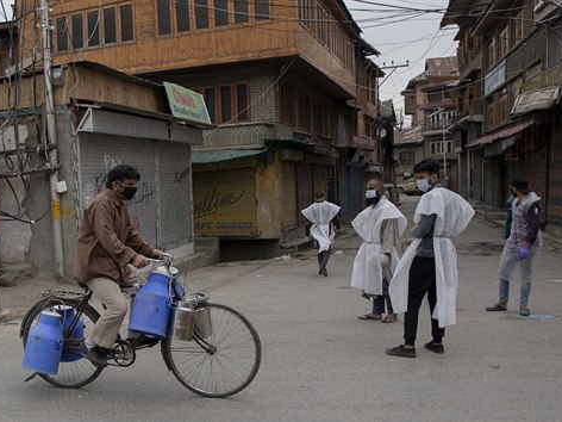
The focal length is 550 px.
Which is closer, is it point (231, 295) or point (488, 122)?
point (231, 295)

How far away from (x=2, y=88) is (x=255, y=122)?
29.1 feet

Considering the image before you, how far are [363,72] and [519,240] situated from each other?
2841 centimetres

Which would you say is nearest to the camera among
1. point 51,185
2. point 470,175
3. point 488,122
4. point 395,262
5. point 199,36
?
point 395,262

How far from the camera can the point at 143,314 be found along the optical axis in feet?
13.5

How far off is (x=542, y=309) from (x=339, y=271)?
566 centimetres

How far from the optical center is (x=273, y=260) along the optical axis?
16.0 meters

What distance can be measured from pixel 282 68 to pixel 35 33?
9.47 meters

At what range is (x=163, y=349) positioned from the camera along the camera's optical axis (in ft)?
14.0

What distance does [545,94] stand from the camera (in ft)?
52.0

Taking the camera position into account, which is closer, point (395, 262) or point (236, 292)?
point (395, 262)

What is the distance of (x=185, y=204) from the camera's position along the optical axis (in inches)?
539

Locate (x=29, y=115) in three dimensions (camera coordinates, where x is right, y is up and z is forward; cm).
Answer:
(-431, 164, 929)

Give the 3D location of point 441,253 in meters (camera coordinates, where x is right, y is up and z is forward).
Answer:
(1.54, -0.41, 5.37)

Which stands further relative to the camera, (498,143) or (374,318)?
(498,143)

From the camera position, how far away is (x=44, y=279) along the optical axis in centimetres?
954

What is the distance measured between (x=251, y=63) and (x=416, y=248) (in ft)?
42.0

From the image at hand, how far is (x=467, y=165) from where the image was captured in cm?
4258

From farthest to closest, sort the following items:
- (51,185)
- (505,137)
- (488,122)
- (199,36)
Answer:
(488,122) → (505,137) → (199,36) → (51,185)

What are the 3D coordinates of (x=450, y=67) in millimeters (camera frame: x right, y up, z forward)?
(20413, 17289, 67141)

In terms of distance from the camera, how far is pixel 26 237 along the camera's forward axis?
31.8 feet

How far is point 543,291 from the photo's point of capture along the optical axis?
930 centimetres

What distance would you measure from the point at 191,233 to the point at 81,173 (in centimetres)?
486
